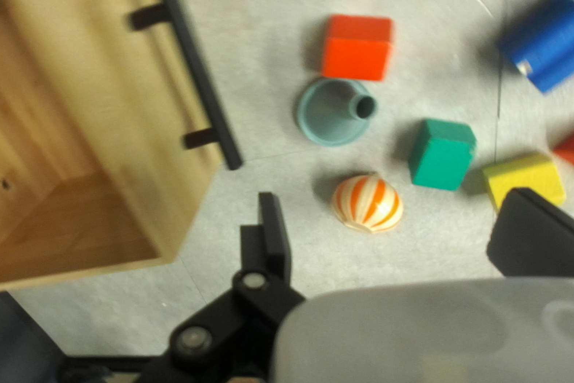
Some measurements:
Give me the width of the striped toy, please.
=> roughly 5cm
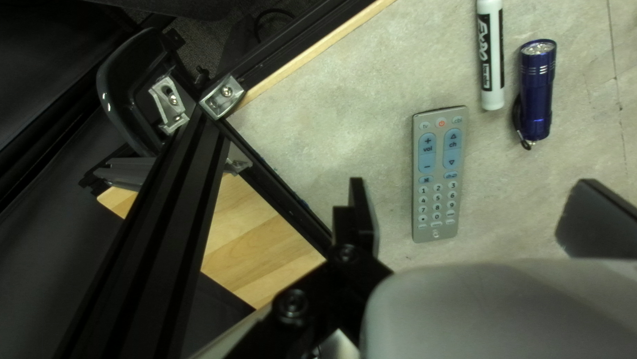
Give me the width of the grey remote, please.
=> roughly 5cm
